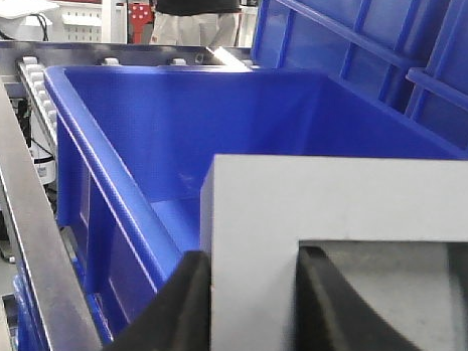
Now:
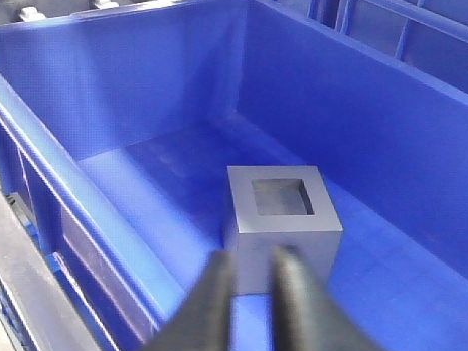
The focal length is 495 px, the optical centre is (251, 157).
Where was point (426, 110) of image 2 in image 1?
out of view
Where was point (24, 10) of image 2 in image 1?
[106, 60]
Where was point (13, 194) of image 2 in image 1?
[67, 228]
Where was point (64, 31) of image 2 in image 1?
[149, 79]
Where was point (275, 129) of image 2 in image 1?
hidden
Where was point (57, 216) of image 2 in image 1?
[108, 256]
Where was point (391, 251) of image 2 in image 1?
out of view
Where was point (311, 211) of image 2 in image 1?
hidden
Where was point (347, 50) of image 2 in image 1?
[420, 139]
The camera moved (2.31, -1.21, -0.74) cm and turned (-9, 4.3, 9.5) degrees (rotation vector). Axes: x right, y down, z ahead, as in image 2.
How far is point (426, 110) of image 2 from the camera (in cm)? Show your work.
Match in image 1: out of view, so can't triangulate
Depth ≈ 47.0 cm
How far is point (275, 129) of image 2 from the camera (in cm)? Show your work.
Match in image 1: hidden, so can't triangulate
Depth ≈ 64.9 cm
